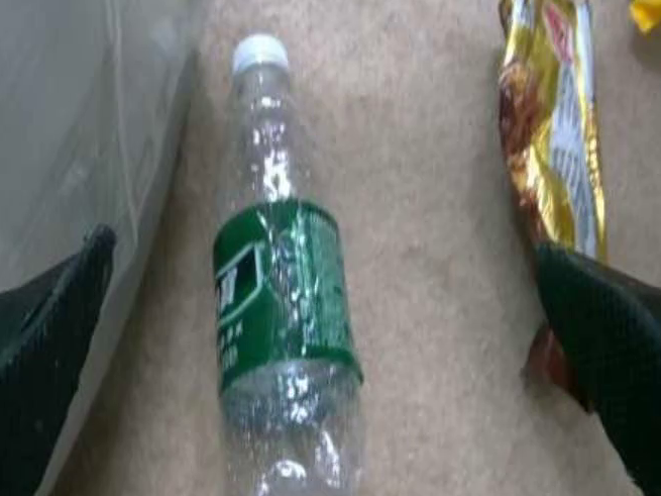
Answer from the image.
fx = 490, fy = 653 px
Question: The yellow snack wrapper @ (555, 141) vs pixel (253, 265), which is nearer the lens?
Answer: pixel (253, 265)

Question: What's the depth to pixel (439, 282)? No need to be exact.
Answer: ~29 cm

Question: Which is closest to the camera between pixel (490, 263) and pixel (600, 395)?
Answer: pixel (600, 395)

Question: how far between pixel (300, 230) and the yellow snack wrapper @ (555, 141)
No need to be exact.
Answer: ~17 cm

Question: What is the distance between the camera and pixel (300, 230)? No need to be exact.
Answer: ~23 cm

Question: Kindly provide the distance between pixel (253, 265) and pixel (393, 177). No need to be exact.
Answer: ~12 cm

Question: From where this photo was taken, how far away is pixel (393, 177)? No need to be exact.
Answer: ~31 cm

